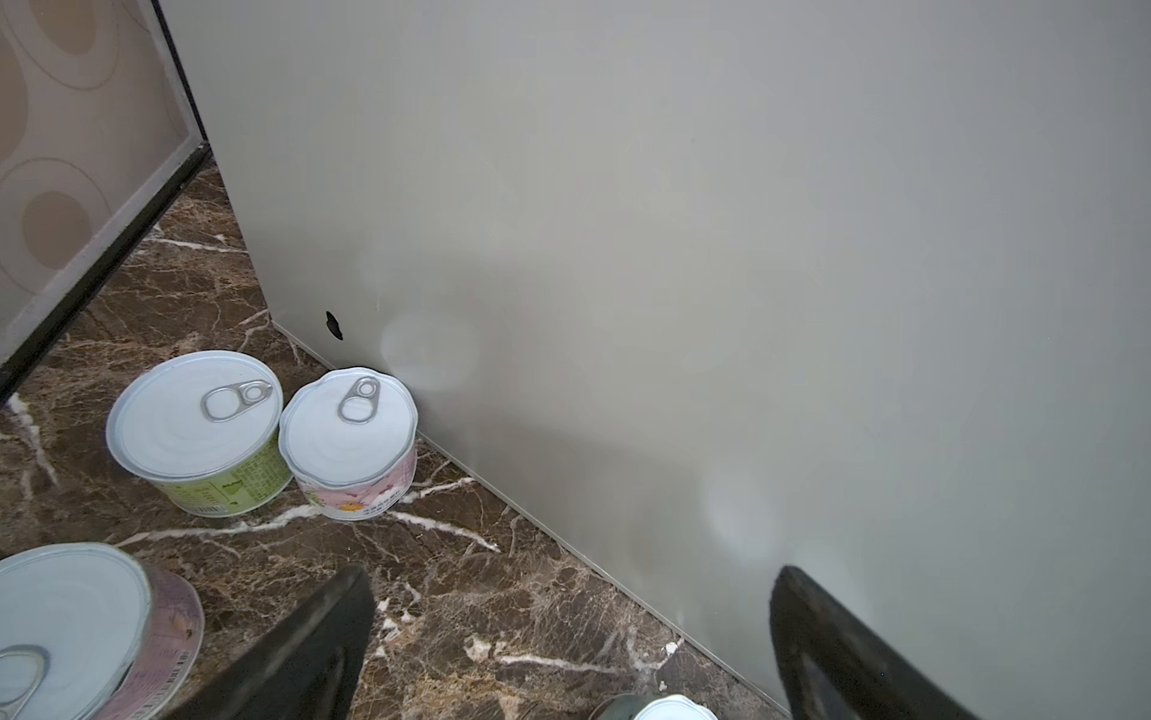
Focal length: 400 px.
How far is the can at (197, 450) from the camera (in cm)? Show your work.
Real size: about 9.0 cm
Endpoints: (187, 354), (204, 516)
Apparent size = sqrt((204 - 187)^2 + (516 - 354)^2) = 163 px
Distance = focal length * real size / apparent size = 400 * 9.0 / 163 = 22.1 cm
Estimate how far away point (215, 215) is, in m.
0.367
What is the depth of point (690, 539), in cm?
21.3
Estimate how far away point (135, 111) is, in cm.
38.5
